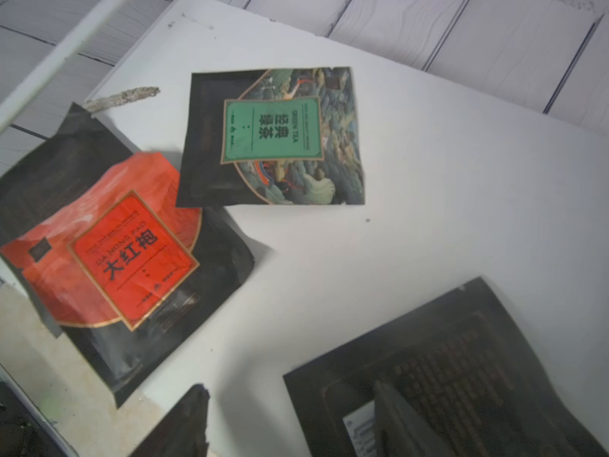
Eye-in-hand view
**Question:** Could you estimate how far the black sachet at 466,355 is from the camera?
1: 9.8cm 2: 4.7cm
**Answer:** 1

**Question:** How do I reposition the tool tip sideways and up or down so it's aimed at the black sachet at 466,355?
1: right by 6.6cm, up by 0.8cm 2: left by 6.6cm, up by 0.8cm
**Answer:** 1

